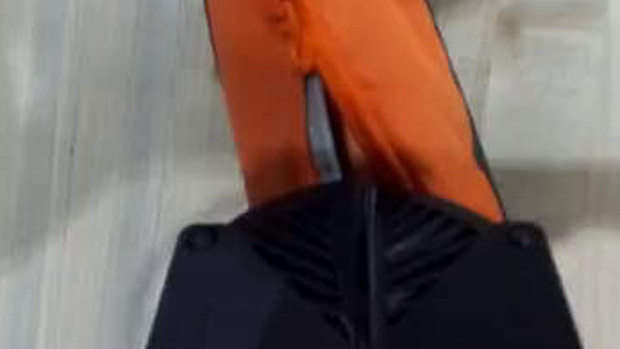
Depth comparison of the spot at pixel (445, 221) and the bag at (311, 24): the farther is the bag at (311, 24).
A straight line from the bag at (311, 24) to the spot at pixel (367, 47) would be 0.019 m long.
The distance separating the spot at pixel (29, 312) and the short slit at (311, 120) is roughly 0.195 m.
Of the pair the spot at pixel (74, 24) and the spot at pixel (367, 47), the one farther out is the spot at pixel (74, 24).
